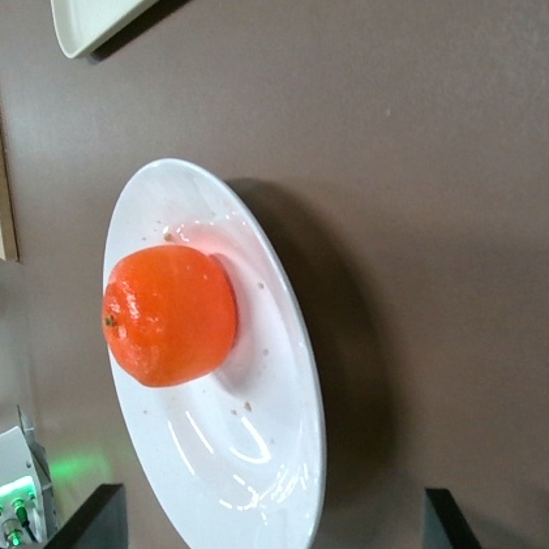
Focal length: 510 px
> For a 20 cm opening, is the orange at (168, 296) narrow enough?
yes
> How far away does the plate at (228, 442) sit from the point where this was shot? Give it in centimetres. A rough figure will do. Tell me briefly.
Looks like 31 cm.
